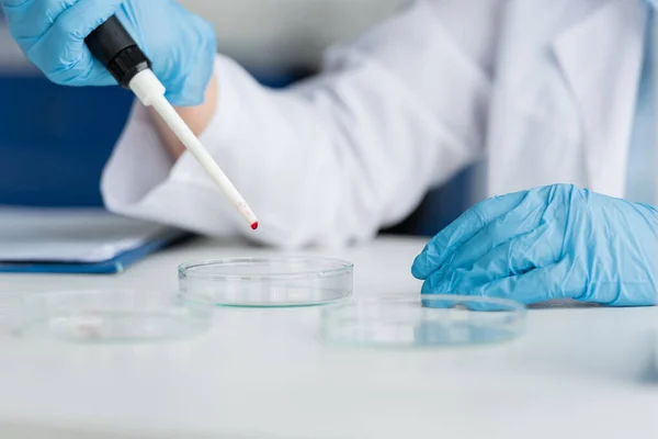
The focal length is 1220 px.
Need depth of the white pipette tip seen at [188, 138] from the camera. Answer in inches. About 26.4 inches.
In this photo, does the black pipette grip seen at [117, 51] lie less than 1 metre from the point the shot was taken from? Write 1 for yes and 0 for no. 1
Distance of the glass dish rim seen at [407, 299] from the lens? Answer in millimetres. Approximately 632 millimetres.
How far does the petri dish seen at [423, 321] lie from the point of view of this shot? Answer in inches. Close to 23.6 inches.
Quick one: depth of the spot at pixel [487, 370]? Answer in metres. I'd estimate 0.539 metres.
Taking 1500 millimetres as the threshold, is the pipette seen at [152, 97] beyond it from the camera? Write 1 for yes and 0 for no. 0
